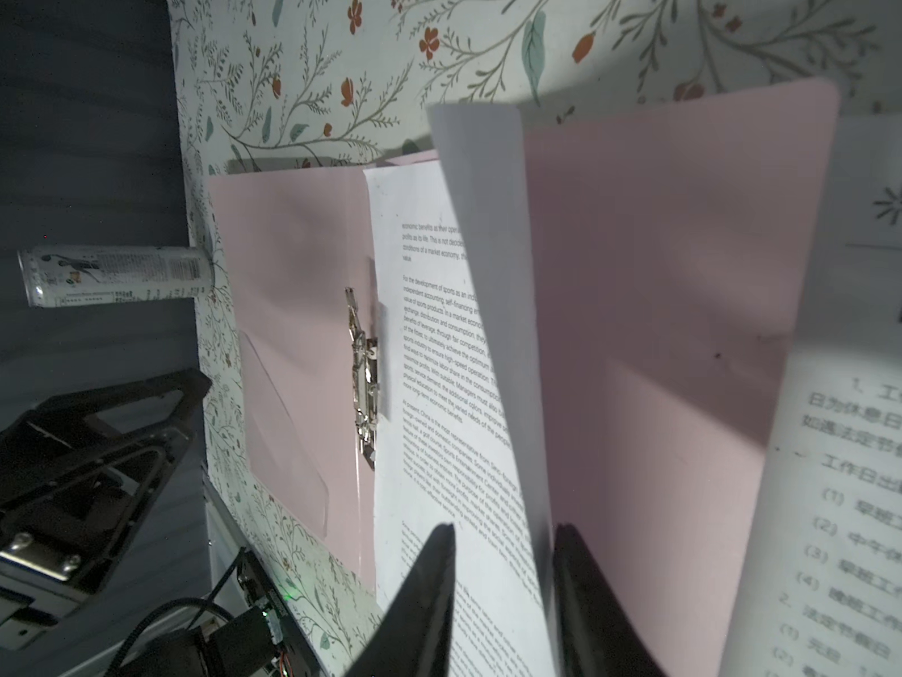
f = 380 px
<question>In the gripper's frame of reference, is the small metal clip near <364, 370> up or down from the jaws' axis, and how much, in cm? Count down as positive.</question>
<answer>5.7</answer>
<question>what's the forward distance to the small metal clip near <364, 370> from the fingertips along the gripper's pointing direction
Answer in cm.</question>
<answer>16.5</answer>
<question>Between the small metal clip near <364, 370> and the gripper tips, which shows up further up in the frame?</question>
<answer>the small metal clip near <364, 370></answer>
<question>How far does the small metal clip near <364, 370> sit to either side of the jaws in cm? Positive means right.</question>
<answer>-9.6</answer>
